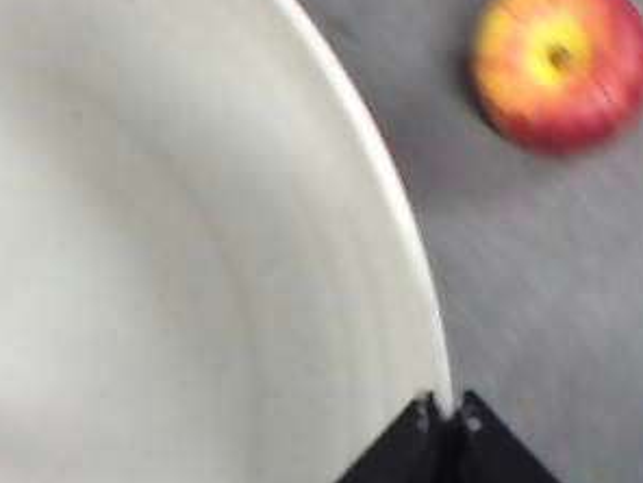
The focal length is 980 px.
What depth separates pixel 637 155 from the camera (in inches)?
16.21

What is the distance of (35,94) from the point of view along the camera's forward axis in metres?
0.181

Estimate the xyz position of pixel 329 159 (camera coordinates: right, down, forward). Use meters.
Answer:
(0.001, -0.012, 0.145)

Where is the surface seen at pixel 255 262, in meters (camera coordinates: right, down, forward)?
(-0.011, 0.003, 0.166)

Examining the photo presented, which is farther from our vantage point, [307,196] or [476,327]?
[476,327]

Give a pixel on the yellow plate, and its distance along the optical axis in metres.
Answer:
(18,288), 0.193 metres

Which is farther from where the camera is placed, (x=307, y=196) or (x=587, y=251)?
(x=587, y=251)

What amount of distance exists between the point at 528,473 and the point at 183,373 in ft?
0.296

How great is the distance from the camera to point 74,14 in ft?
0.545

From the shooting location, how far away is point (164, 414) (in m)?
0.183

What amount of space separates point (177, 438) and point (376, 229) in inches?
2.57

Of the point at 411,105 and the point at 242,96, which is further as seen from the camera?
the point at 411,105

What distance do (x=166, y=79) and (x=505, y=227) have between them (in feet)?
0.905

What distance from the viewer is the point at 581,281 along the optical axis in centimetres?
40.5

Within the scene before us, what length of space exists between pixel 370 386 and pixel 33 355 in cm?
7.6

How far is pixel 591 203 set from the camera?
412 millimetres

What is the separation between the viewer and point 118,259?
18.5cm

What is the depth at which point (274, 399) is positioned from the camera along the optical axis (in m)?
0.167
